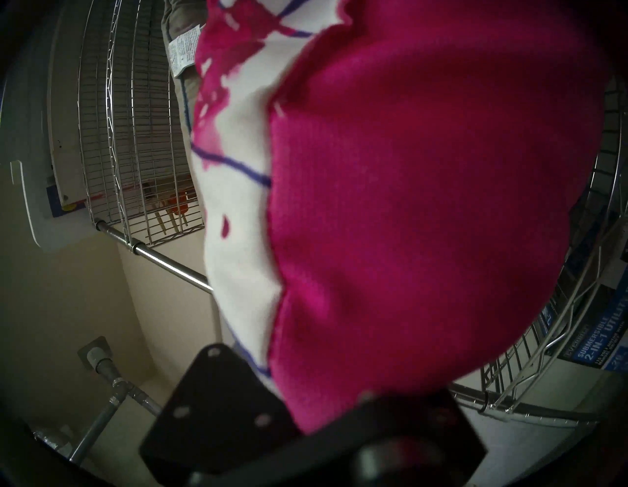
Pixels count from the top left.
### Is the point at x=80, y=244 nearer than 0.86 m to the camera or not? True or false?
false

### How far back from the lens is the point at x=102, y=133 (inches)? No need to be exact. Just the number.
22

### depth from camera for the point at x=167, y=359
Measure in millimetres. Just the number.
2002

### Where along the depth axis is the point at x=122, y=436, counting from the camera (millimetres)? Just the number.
1583

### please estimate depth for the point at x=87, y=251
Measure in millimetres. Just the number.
1520

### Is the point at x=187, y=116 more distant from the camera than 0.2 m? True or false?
true

